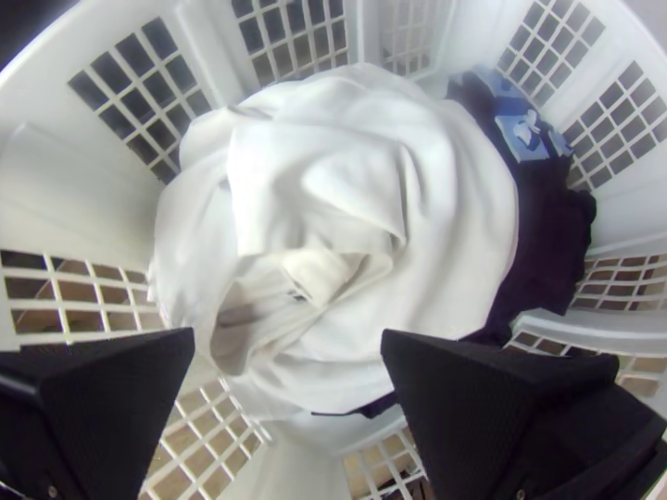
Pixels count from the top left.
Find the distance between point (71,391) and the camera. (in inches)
1.5 in, roughly.
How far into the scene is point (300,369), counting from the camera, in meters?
Estimated at 0.221 m.
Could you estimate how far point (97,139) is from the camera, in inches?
The depth is 7.0 in.
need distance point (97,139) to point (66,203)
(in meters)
That's roughly 0.053 m.
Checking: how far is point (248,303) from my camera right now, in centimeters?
Around 19.6 cm.
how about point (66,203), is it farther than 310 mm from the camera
no
